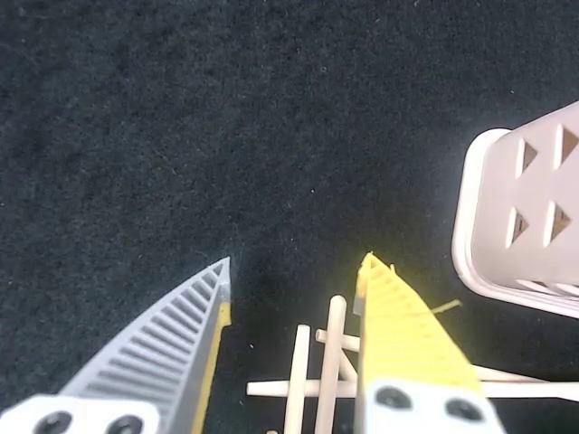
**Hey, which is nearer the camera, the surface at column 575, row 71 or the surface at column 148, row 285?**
surface at column 148, row 285

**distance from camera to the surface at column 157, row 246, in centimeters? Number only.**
14.7

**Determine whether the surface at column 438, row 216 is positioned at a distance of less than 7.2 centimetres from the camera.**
No.

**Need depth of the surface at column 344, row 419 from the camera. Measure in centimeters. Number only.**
14.7

